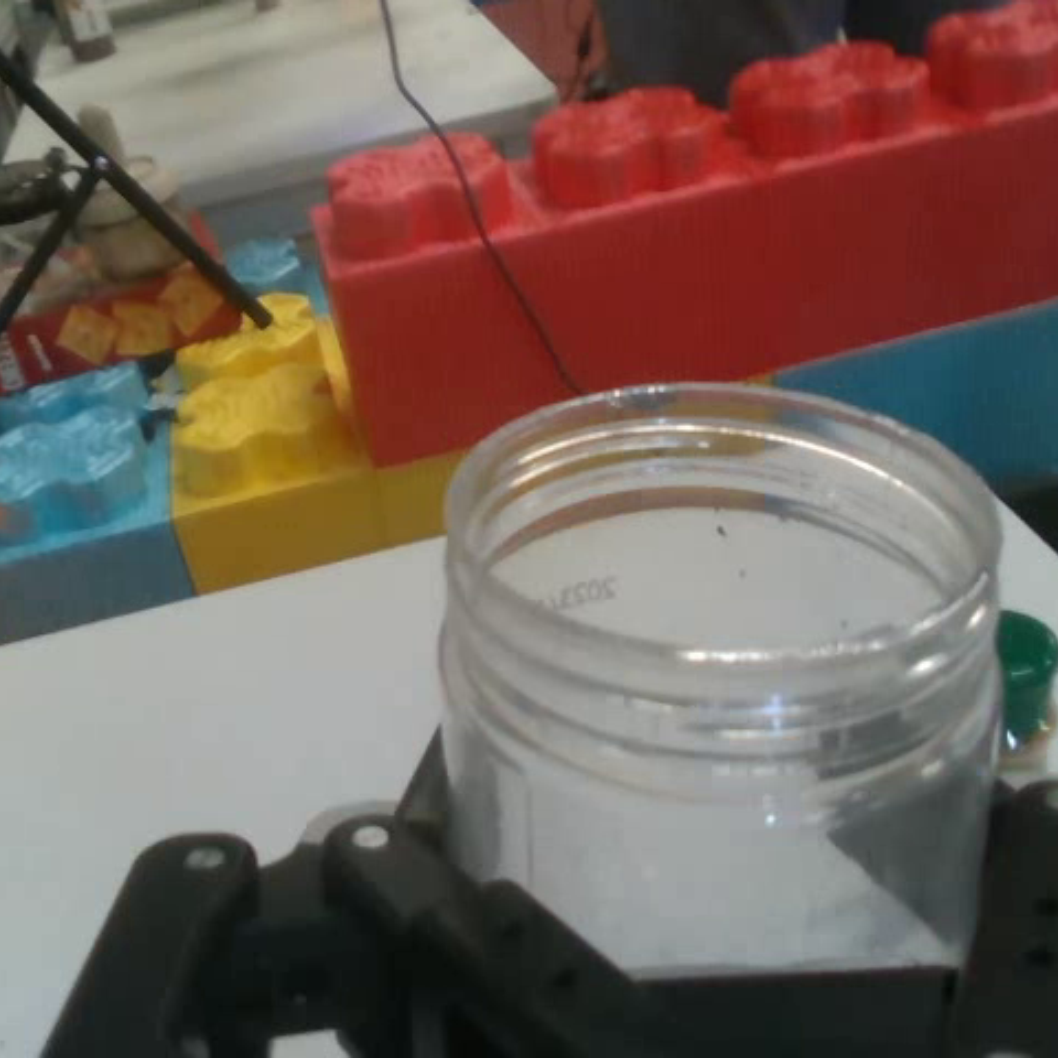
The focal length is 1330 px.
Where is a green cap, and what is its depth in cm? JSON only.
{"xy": [1032, 655], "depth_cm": 40.0}
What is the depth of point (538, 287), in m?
0.884
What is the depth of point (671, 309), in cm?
91.0
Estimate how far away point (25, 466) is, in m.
0.947
